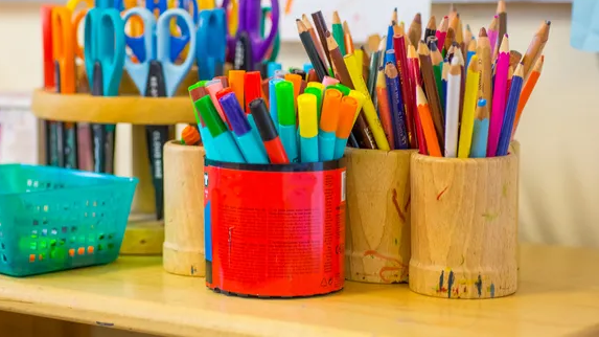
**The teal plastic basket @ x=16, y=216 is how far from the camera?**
116.2 centimeters

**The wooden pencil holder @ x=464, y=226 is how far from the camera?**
109.7 centimeters

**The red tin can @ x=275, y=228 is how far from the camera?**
109.6 centimeters

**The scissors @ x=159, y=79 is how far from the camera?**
124.5 centimeters

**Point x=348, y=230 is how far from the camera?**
115.8 centimeters

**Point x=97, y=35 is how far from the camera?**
124.5 centimeters

